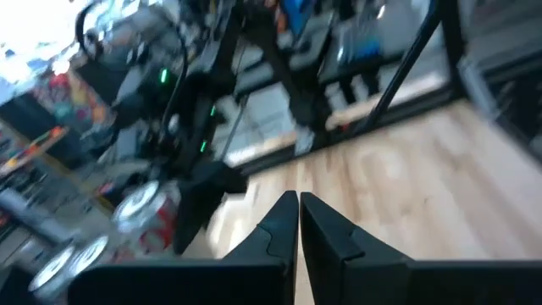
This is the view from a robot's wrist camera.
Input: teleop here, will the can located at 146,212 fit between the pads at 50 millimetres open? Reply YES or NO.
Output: NO
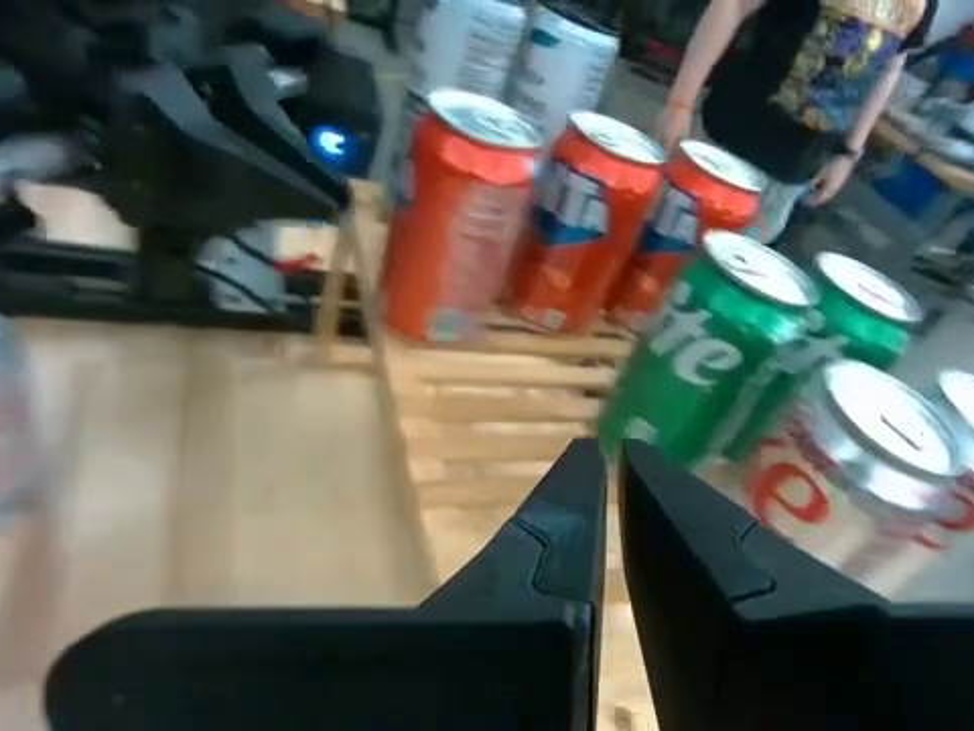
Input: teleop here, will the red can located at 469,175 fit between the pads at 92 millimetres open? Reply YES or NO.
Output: YES
